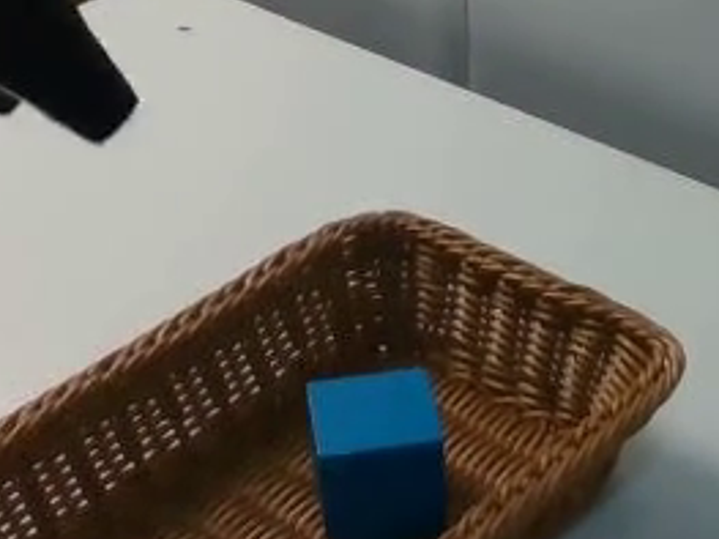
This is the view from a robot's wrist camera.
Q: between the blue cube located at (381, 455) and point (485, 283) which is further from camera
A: Point (485, 283).
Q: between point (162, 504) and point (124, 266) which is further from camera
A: Point (124, 266).
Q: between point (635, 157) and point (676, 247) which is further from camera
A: Point (635, 157).
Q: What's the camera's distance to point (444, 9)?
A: Approximately 43.3in.
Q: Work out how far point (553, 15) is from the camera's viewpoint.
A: Approximately 40.5in.
